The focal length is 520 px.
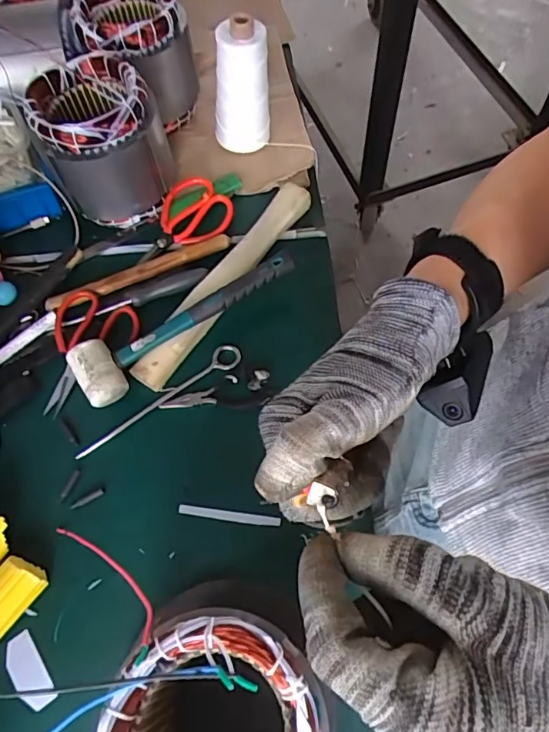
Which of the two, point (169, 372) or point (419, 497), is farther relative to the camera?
point (169, 372)

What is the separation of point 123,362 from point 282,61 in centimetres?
62.4

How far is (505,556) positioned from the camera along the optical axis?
32.9cm

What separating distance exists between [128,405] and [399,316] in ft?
1.40

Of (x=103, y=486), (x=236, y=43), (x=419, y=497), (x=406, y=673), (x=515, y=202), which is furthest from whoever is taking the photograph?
(x=236, y=43)

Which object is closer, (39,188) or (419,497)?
(419,497)

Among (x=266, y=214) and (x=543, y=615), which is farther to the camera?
(x=266, y=214)

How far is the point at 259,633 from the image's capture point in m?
0.35

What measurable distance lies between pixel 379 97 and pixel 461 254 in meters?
1.12

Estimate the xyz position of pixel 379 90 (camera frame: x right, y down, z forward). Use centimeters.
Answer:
(24.4, -64.2, 120.9)

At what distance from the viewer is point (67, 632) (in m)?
0.51

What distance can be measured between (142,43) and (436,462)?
62.0cm

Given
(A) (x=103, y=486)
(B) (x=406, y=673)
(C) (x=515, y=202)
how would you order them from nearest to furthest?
(B) (x=406, y=673), (C) (x=515, y=202), (A) (x=103, y=486)

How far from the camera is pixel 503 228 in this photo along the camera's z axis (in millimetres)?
304

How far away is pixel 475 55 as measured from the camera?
1.36m

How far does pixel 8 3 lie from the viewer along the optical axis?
2.252 ft

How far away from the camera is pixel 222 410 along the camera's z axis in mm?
596

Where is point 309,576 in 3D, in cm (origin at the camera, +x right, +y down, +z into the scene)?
(1.3, 7.5, 18.4)

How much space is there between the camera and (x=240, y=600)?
1.679ft

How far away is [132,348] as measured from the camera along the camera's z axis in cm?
59.9

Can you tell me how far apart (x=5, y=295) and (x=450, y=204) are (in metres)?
1.50

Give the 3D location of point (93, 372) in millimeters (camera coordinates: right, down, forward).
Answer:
(-200, 8, 567)

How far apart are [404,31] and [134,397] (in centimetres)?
102.3
